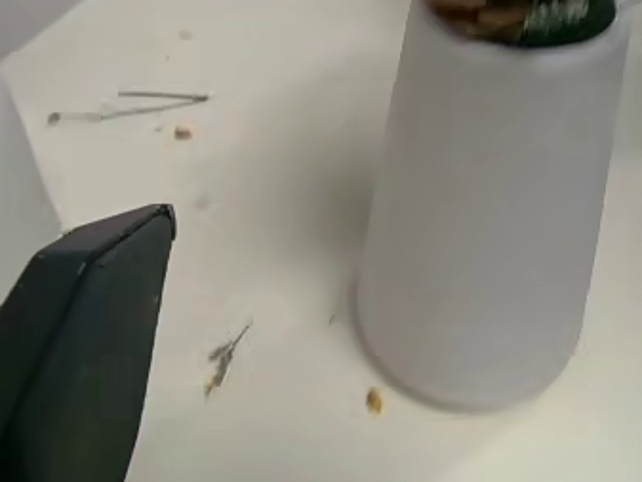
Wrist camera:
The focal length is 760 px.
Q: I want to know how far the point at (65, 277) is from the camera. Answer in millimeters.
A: Approx. 76 mm
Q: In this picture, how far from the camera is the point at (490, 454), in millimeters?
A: Approx. 247 mm
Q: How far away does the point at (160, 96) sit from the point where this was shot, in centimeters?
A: Approx. 36.9 cm
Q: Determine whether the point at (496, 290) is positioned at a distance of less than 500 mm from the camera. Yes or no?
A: Yes
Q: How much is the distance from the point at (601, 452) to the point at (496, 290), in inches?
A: Approx. 2.8 in
